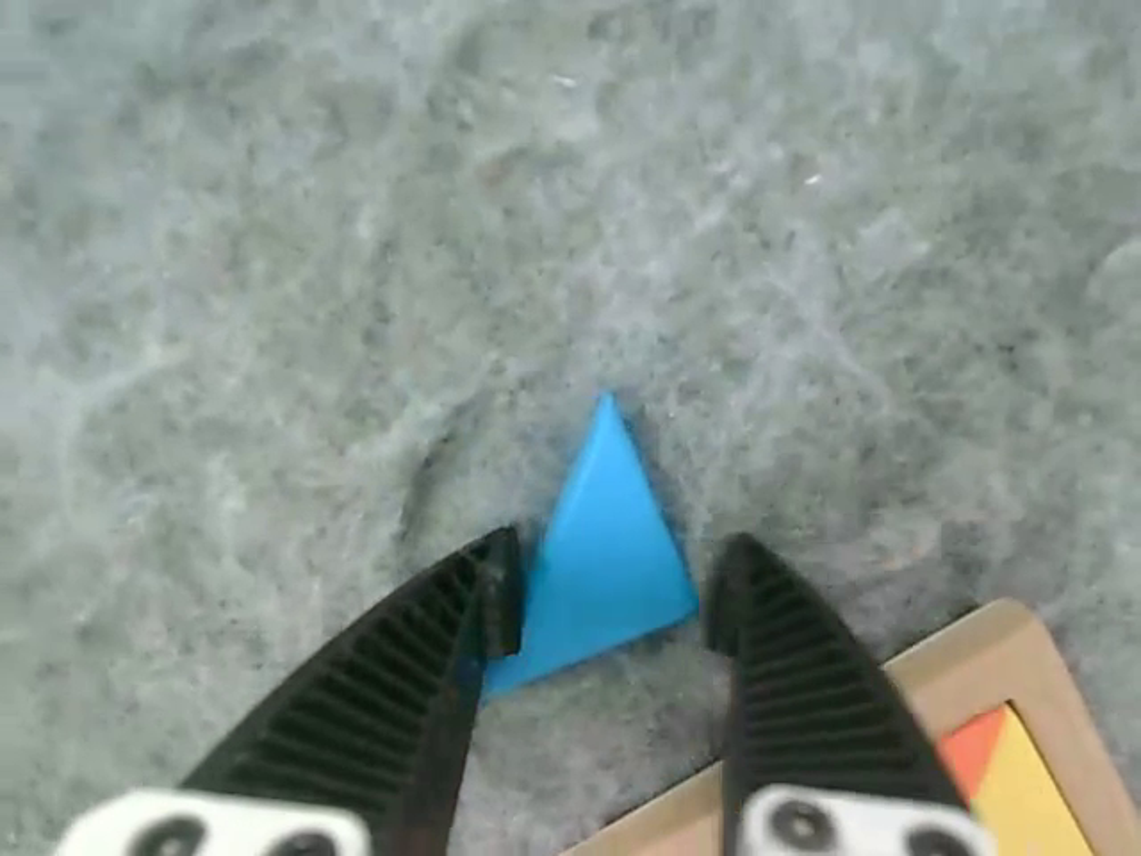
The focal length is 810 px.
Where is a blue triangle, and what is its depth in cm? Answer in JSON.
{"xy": [603, 535], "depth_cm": 11.7}
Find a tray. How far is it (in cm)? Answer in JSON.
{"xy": [986, 646], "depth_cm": 12.6}
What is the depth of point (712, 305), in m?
0.115
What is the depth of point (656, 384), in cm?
11.8
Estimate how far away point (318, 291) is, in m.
0.111
